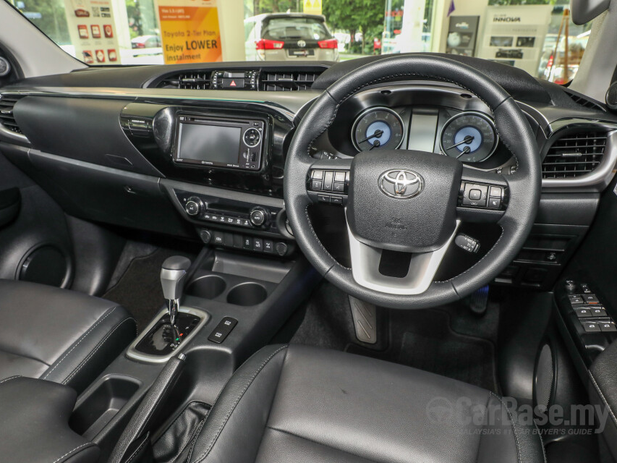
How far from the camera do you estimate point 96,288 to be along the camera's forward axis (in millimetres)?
2148

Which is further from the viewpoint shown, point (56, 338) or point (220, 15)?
point (220, 15)

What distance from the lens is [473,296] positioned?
1.75 metres

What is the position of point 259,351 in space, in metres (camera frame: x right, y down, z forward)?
(-0.12, 0.29, 1.07)

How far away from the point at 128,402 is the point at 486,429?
2.90ft

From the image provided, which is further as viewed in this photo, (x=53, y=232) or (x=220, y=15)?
(x=220, y=15)

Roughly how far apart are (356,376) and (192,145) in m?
0.82

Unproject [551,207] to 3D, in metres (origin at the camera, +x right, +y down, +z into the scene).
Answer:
(0.67, -0.06, 1.22)

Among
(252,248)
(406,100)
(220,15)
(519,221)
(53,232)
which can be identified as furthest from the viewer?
(220,15)

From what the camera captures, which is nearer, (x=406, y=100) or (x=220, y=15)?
(x=406, y=100)

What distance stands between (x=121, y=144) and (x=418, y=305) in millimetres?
1117

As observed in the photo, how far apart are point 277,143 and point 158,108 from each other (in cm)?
42

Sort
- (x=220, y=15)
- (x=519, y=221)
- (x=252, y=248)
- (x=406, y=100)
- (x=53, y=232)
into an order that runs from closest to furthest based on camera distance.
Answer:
(x=519, y=221), (x=406, y=100), (x=252, y=248), (x=53, y=232), (x=220, y=15)

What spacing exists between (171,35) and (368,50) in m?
2.98

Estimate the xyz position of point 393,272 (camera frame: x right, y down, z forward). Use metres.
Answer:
(0.19, 0.09, 1.00)

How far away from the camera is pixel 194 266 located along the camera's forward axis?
5.56 feet

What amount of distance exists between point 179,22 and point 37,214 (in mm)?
3156

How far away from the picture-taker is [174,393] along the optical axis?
3.97 ft

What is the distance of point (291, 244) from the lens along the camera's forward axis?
1.53 metres

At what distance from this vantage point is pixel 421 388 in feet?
3.18

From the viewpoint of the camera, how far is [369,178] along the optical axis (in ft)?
2.99

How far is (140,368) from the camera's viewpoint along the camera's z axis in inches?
49.5

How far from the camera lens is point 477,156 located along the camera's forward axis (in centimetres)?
115
